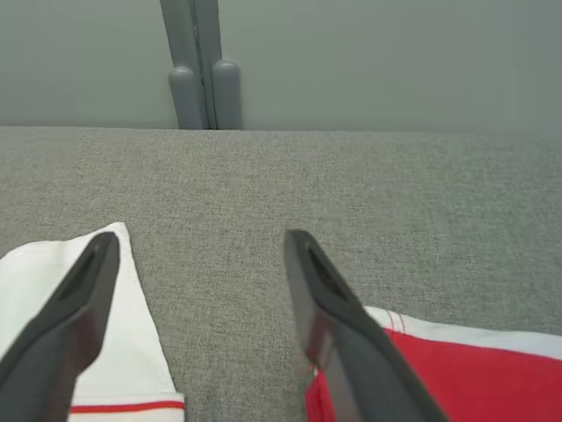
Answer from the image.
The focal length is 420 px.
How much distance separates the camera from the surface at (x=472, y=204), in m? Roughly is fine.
Estimated at 0.28 meters.

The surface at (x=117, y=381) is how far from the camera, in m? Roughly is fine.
Estimated at 0.19 meters.

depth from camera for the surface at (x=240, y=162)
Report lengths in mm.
Estimated at 297 millimeters.

